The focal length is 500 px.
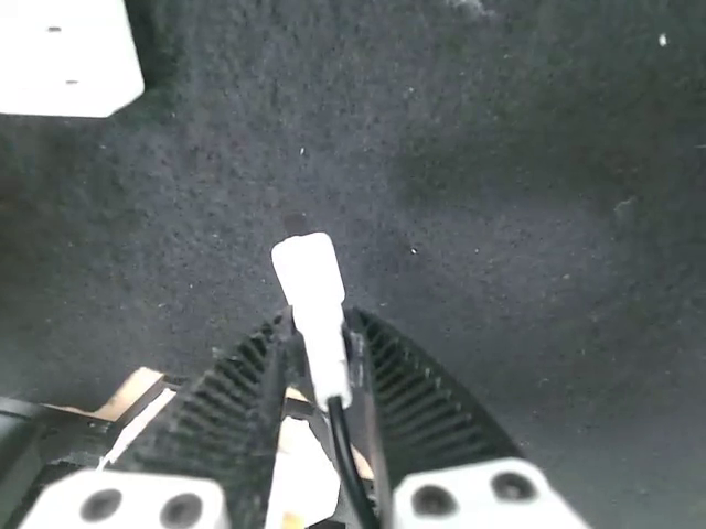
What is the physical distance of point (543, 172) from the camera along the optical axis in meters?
0.138

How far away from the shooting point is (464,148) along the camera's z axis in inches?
5.38

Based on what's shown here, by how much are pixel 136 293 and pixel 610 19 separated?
0.559 ft

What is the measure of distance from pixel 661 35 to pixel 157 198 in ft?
0.472

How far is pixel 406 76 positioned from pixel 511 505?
0.325 ft

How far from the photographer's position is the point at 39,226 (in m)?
0.174

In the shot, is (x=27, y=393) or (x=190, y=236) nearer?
(x=190, y=236)

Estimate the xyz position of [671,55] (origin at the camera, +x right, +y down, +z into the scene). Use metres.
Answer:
(0.076, -0.047, 0.117)

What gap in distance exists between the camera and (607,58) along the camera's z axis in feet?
0.391

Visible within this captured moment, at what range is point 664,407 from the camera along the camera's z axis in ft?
0.606

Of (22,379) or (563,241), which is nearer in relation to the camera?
(563,241)

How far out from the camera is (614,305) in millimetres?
161

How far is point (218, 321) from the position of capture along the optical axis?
0.190m

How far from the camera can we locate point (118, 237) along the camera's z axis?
17.2 centimetres

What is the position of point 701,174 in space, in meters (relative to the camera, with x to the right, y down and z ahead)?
(0.093, -0.022, 0.132)

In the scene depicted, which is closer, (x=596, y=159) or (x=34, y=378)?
(x=596, y=159)

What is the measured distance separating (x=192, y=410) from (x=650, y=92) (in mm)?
126

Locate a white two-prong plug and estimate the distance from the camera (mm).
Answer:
(310, 277), 122 mm
